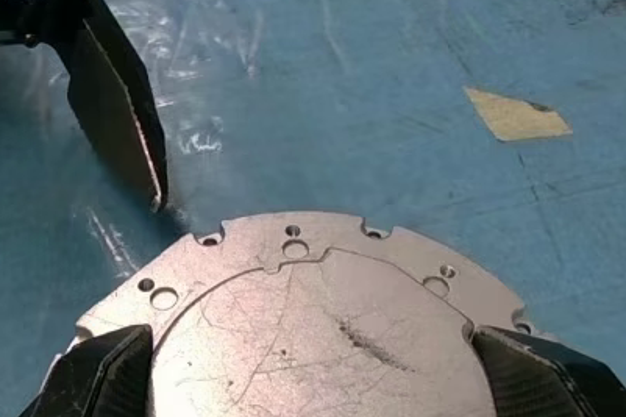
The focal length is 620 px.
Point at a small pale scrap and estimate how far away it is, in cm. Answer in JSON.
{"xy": [514, 119], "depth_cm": 19.5}
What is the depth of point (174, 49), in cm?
22.0
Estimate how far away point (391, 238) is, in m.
0.119
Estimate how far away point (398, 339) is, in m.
0.098
